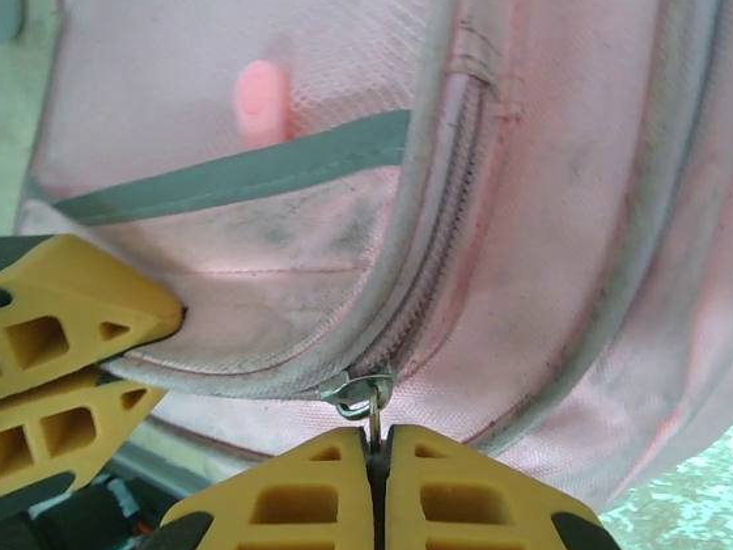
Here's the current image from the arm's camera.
Please tell me the depth of the surface at (x=81, y=458) as seen from the camera. (Unit: meters) Round it.
~0.12 m
The surface at (x=232, y=503) or the surface at (x=35, y=49), farther from camera?
the surface at (x=35, y=49)
which one is more distant the surface at (x=395, y=470) or the surface at (x=491, y=435)
the surface at (x=491, y=435)
quick q: the surface at (x=102, y=350) under 0.048 m from the cam? (Y/N)
N
